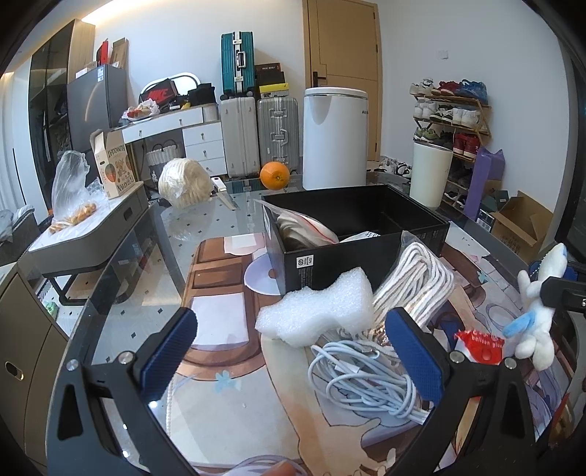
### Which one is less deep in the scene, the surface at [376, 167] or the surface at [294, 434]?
surface at [294, 434]

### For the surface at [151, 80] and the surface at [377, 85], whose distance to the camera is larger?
surface at [377, 85]

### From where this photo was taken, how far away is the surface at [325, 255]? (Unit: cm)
16.6

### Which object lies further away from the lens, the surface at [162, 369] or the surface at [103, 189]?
surface at [103, 189]

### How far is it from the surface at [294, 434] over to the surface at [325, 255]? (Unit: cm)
13.3

